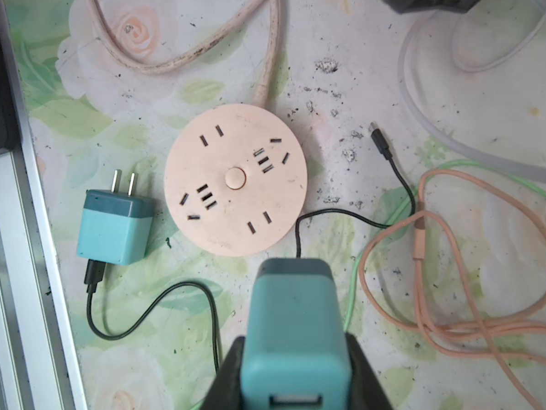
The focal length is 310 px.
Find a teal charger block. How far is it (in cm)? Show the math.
Pixel: (295, 373)
Opposite edges: (244, 346), (346, 346)
Apparent size = 346 - 244 = 102 px
True size ≈ 2.5 cm
Distance from the camera = focal length * true size / apparent size = 310 * 2.5 / 102 = 7.6 cm
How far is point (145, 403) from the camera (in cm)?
23.0
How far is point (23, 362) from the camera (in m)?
0.23
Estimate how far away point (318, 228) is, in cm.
23.9
